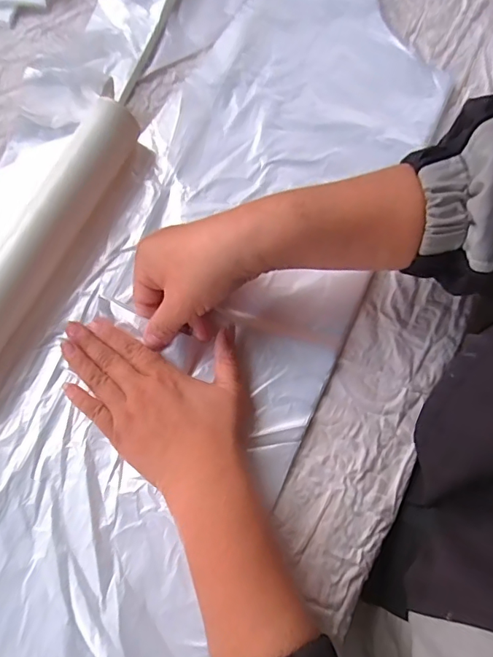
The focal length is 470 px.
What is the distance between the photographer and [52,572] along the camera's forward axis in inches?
11.66

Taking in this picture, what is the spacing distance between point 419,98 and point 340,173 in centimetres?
8.8

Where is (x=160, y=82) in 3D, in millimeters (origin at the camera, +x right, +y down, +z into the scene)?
(-74, -206, 418)

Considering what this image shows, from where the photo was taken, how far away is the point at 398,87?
1.348 ft

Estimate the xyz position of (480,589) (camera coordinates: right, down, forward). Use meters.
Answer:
(0.101, 0.114, 0.200)

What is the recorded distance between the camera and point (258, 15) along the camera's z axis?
42.7cm

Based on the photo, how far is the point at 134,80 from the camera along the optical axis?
41.6 cm

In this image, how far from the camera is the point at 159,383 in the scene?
1.035 ft

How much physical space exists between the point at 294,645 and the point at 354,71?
0.42 m

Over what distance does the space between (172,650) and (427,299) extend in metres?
0.31

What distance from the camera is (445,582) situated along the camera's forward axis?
217 millimetres

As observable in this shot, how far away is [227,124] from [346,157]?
101mm

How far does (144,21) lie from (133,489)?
38.6cm

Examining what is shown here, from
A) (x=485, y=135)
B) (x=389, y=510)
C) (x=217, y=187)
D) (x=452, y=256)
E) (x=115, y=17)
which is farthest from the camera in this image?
(x=115, y=17)

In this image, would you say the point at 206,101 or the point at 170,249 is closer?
the point at 170,249

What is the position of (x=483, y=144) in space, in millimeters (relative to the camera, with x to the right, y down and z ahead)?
(126, -96, 270)

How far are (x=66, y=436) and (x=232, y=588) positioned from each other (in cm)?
15.8

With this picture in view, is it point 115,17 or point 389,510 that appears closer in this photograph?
point 389,510

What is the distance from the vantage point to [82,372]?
0.33 meters

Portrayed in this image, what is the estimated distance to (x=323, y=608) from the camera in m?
0.31

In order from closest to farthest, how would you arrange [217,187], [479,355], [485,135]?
[479,355], [485,135], [217,187]

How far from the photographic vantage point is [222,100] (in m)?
0.41

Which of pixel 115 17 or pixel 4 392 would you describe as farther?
pixel 115 17
